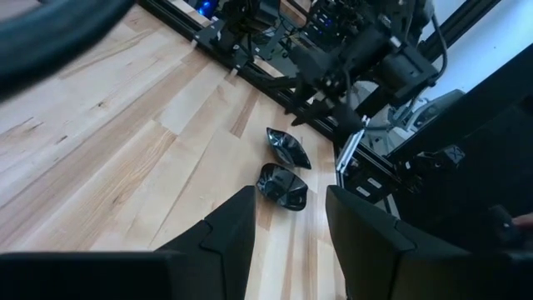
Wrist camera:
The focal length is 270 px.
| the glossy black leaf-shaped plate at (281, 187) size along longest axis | 8.7 centimetres |
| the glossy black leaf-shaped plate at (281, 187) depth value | 41.6 centimetres |
